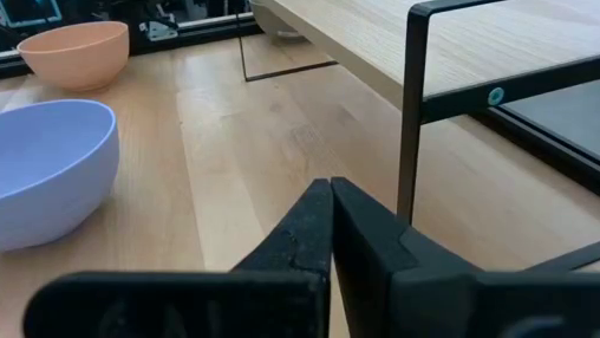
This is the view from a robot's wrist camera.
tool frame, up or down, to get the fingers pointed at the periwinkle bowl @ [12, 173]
down

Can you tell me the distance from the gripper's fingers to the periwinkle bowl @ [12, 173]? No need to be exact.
~13 in

